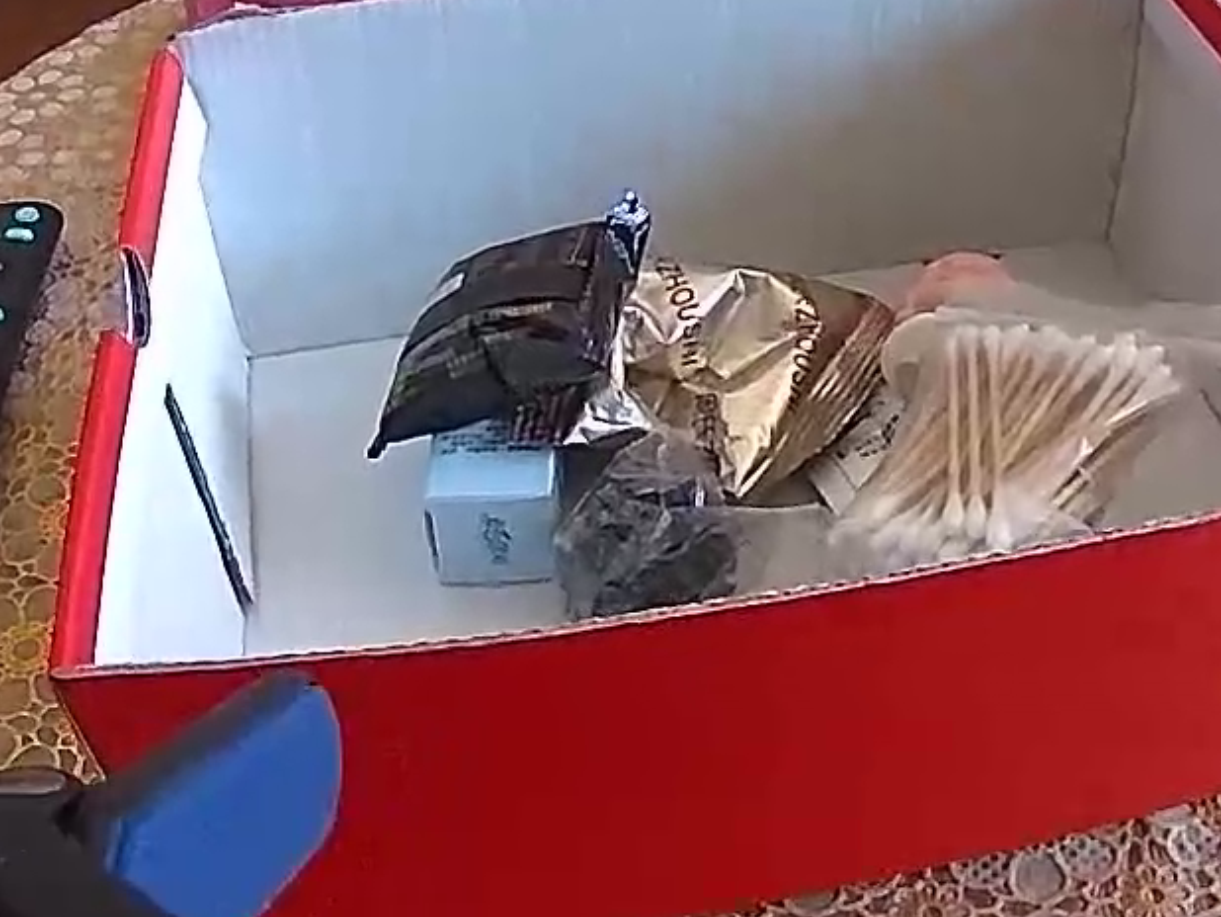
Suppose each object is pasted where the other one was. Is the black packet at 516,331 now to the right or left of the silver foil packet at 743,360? right
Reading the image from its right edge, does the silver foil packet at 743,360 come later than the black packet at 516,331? no
